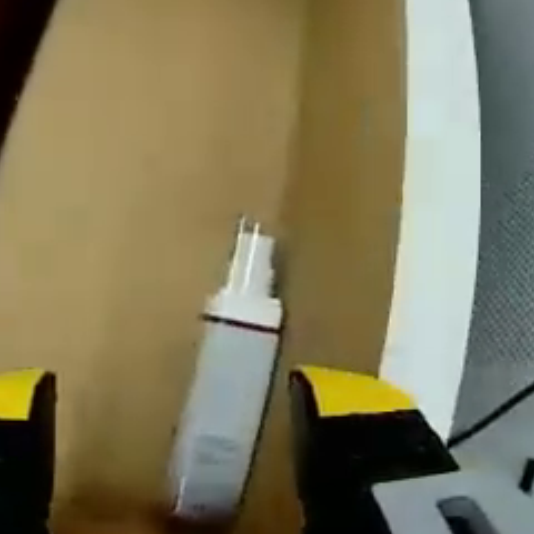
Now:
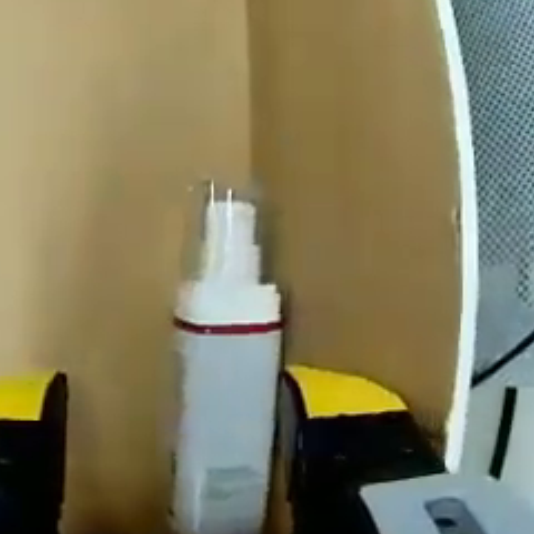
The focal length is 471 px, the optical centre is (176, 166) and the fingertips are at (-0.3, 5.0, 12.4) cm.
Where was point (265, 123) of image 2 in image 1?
[294, 181]
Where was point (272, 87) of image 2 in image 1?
[305, 153]
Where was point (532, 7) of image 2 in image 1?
out of view
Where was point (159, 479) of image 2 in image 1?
[164, 449]
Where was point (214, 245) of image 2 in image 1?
[239, 265]
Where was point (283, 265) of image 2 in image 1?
[287, 289]
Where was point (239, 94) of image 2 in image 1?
[279, 155]
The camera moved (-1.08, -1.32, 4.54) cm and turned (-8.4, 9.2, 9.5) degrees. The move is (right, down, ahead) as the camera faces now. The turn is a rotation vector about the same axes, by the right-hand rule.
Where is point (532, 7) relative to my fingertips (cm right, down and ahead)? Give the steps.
Same point in image 1: out of view, so can't triangulate
Depth by eye ≈ 18.6 cm
Right of the camera ≈ 19.0 cm
Down from the camera ≈ -8.5 cm
Offset = (right, down, depth) - fingertips = (19.0, -8.5, 18.6) - (-0.3, 5.0, 12.4) = (19.3, -13.5, 6.2) cm
Between the fingers? no
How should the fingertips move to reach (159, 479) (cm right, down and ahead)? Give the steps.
Same point in image 1: (164, 449)
Lens distortion: too large to triangulate
Depth by eye ≈ 13.6 cm
Right of the camera ≈ -0.6 cm
Down from the camera ≈ 10.8 cm
Offset = (right, down, depth) - fingertips = (-0.6, 10.8, 13.6) - (-0.3, 5.0, 12.4) = (-0.3, 5.8, 1.2) cm
Between the fingers? no
